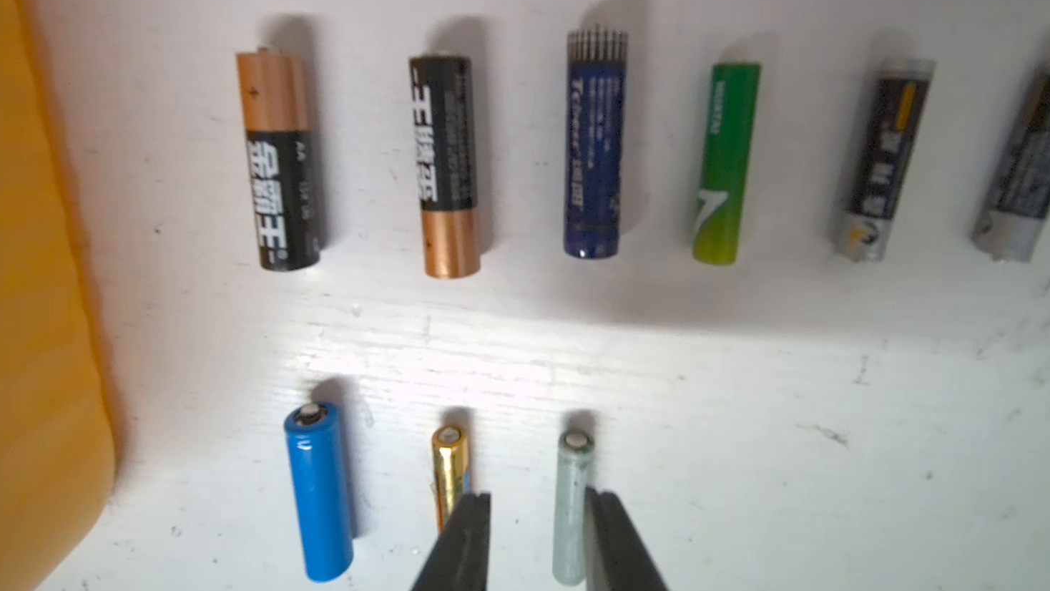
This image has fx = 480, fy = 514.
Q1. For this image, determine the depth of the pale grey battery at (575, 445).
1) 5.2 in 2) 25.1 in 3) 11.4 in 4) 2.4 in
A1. 1

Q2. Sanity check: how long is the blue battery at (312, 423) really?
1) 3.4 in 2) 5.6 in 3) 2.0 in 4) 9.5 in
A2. 3

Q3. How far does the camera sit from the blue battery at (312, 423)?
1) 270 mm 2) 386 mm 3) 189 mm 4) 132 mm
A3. 4

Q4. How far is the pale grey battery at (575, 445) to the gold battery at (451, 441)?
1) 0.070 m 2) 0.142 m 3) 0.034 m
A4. 3

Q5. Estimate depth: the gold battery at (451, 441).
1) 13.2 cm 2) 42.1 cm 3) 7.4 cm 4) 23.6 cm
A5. 1

